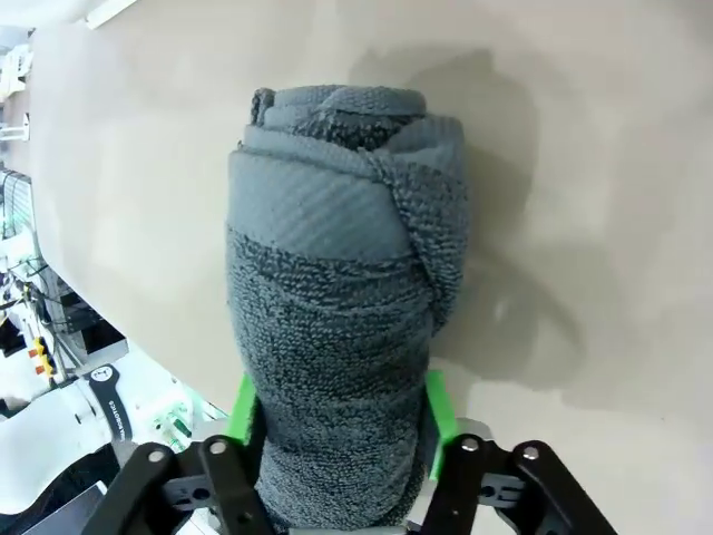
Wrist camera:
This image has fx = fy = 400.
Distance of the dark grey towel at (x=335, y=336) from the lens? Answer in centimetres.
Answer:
10.1 centimetres or so.
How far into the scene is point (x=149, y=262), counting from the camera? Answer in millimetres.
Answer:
It's roughly 290 millimetres from the lens.
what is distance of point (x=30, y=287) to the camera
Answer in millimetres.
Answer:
About 1189 millimetres.
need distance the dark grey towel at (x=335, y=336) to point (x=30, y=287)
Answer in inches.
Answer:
About 65.1 inches apart.
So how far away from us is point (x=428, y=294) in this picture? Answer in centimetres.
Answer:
Maybe 10.6 centimetres.
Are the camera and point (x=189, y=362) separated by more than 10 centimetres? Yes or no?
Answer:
Yes
